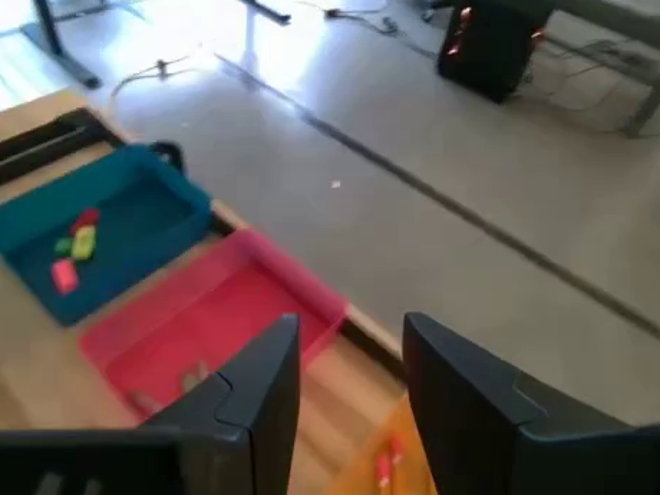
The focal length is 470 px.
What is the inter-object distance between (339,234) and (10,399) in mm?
1510

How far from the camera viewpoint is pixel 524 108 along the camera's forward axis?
2823mm

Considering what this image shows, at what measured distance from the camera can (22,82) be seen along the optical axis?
7.604 feet

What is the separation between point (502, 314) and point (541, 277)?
293mm

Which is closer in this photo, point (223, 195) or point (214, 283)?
point (214, 283)

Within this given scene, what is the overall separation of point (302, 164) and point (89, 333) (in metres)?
1.794

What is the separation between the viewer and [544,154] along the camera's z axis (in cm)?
252.7

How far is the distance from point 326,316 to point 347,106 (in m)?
2.181

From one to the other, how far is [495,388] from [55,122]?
913mm

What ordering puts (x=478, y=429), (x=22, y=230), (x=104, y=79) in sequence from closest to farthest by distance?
1. (x=478, y=429)
2. (x=22, y=230)
3. (x=104, y=79)

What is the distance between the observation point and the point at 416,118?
2.605 m

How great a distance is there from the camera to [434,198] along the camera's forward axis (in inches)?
85.57

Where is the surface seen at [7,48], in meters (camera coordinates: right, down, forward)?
(-1.785, -1.104, 2.504)

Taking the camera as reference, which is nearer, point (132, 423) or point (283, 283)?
point (132, 423)

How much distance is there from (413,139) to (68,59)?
6.295 ft

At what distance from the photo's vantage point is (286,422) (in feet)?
0.254

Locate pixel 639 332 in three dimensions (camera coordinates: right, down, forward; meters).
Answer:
(1.180, 0.324, 1.801)

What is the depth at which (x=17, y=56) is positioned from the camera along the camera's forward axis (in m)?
2.467

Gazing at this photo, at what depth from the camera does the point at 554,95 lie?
2.912 metres

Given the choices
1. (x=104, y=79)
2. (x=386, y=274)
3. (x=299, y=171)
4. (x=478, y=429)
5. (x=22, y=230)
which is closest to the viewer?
(x=478, y=429)

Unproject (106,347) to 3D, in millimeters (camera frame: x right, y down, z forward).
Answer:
(-260, 117, 531)

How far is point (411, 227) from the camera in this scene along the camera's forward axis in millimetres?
2021

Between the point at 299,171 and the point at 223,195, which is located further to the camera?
the point at 299,171
